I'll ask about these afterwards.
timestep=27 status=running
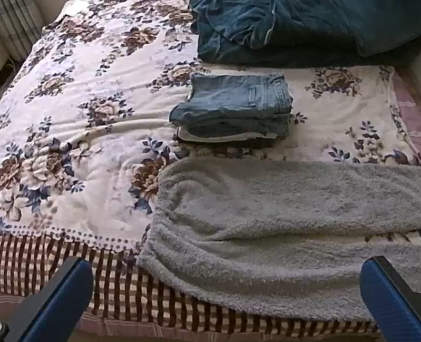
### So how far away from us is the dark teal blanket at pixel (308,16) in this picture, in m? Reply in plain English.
The z-distance from the camera to the dark teal blanket at pixel (308,16) is 1.052 metres.

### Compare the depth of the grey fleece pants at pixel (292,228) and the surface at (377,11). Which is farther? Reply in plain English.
Between the grey fleece pants at pixel (292,228) and the surface at (377,11), the object deeper in the scene is the surface at (377,11).

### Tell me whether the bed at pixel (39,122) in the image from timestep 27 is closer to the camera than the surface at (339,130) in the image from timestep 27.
No.

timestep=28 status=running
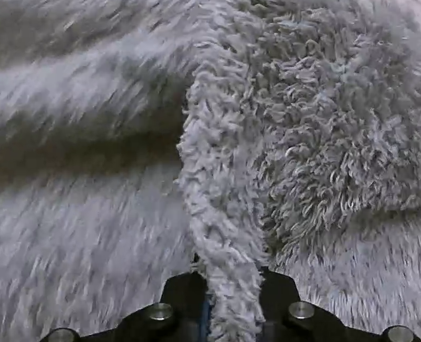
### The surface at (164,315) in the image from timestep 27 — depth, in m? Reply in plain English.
Measured from the camera, the surface at (164,315) in the image from timestep 27 is 0.691 metres away.

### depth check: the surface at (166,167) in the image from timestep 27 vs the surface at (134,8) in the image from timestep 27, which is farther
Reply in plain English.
Given the surface at (166,167) in the image from timestep 27 and the surface at (134,8) in the image from timestep 27, the farther one from the lens is the surface at (134,8) in the image from timestep 27.

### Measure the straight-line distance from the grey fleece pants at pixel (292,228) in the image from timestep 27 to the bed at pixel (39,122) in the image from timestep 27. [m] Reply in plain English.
Straight-line distance, the grey fleece pants at pixel (292,228) in the image from timestep 27 to the bed at pixel (39,122) in the image from timestep 27: 0.967 metres.

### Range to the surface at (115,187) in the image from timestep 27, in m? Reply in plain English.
Looking through the camera, the surface at (115,187) in the image from timestep 27 is about 0.898 metres away.

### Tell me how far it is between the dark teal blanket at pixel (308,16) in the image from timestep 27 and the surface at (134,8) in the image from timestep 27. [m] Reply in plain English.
From the dark teal blanket at pixel (308,16) in the image from timestep 27 to the surface at (134,8) in the image from timestep 27 it is 0.920 metres.

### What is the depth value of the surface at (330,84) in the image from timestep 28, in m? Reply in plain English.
From the lens, the surface at (330,84) in the image from timestep 28 is about 0.107 metres away.

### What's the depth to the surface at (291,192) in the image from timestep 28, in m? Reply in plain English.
The depth at the surface at (291,192) in the image from timestep 28 is 0.105 metres.

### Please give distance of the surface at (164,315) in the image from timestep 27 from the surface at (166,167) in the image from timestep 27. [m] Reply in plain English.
The distance separating the surface at (164,315) in the image from timestep 27 and the surface at (166,167) in the image from timestep 27 is roughly 0.413 metres.

